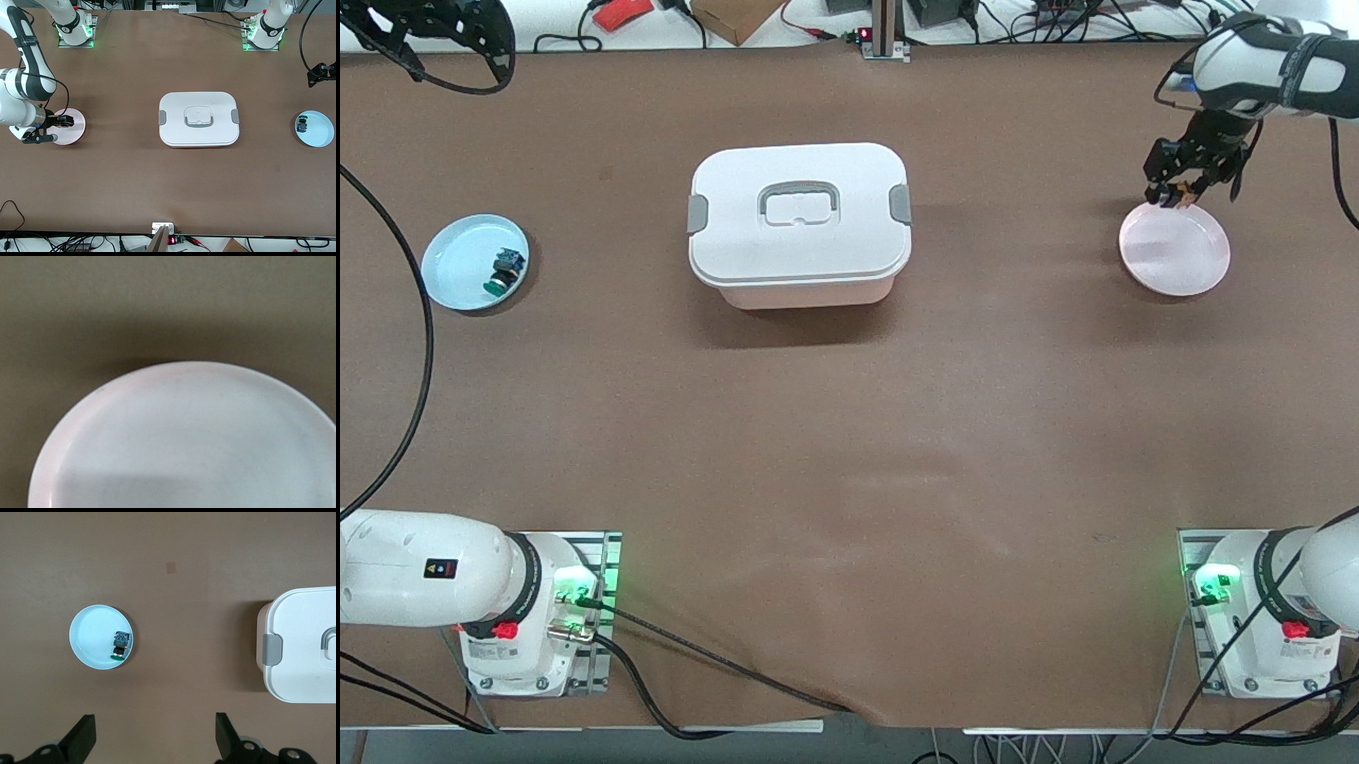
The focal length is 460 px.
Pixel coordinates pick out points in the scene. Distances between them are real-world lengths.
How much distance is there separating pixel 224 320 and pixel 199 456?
0.251 ft

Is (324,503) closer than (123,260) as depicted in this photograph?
No

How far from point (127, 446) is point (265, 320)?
3.97 inches

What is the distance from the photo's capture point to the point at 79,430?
25.6cm

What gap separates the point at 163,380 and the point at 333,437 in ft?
0.300

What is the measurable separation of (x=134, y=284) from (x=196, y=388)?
6.5 centimetres

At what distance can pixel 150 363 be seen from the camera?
0.844ft

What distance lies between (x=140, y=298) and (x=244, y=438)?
3.78 inches

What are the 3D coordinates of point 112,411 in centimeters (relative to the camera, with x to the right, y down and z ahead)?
(-3.1, 1.7, 25.7)

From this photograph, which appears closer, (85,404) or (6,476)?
(85,404)

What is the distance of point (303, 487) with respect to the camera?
26.8 centimetres

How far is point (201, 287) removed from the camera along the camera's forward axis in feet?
0.817

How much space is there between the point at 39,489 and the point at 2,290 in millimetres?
114

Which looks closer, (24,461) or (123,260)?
(123,260)

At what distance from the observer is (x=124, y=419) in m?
0.260

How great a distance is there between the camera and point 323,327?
0.832 feet

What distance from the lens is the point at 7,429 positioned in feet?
0.868

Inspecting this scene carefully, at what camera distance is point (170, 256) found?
246mm

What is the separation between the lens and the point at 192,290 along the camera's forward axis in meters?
0.250

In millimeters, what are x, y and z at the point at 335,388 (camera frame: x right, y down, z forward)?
(88, 5, 260)

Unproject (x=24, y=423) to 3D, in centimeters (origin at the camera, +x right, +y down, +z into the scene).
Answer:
(-8.5, 2.4, 26.4)
